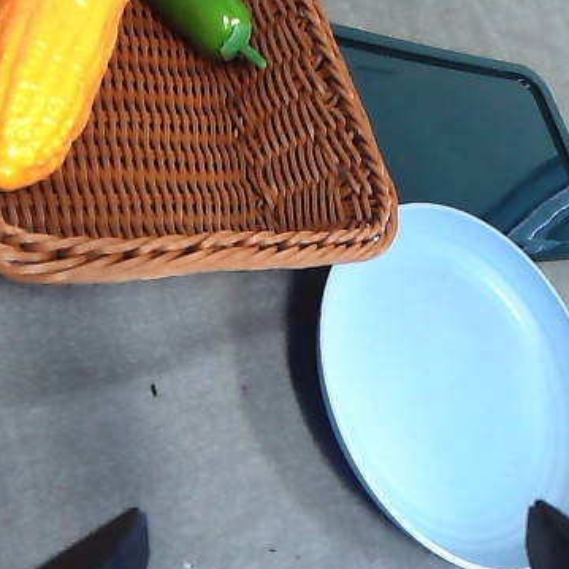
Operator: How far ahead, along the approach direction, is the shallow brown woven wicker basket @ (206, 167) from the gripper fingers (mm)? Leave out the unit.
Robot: 252
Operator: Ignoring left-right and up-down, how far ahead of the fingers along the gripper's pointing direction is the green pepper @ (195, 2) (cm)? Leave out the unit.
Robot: 27.5
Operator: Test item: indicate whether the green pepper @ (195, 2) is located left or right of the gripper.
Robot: left
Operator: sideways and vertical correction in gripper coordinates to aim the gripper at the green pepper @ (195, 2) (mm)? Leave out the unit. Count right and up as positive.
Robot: (-70, 106)
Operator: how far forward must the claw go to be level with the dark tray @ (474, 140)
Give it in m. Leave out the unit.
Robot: 0.418
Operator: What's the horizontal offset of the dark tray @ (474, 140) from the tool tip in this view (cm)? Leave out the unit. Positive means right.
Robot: 9.3
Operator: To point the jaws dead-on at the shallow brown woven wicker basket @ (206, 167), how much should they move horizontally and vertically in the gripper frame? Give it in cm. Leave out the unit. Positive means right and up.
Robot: (-6.5, 3.2)
